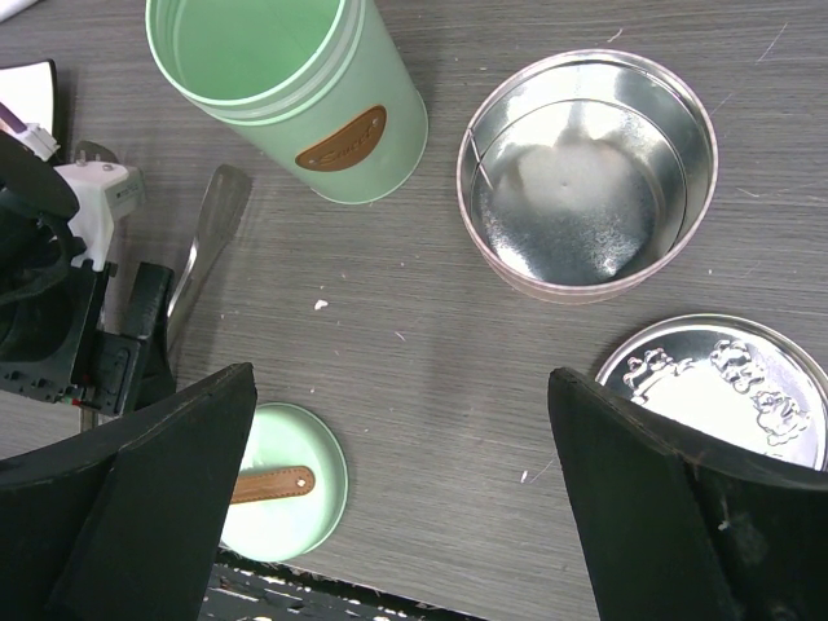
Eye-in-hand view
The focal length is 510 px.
Query: If a level laser beam moves downward across the image from its top, which of the green canister or the green lid does it cross first?
Result: the green canister
Query: Using screen coordinates where y increases downward, is the dy needed to move a cursor from the green canister to the green lid negative or positive?
Result: positive
Query: If the green lid were slid sideways to the nearer side edge of the photo, which edge would it reach, right or left?
Result: left
Query: Which side of the green lid do I nudge, left or right, so it ends up farther from the middle of the image?
Result: right
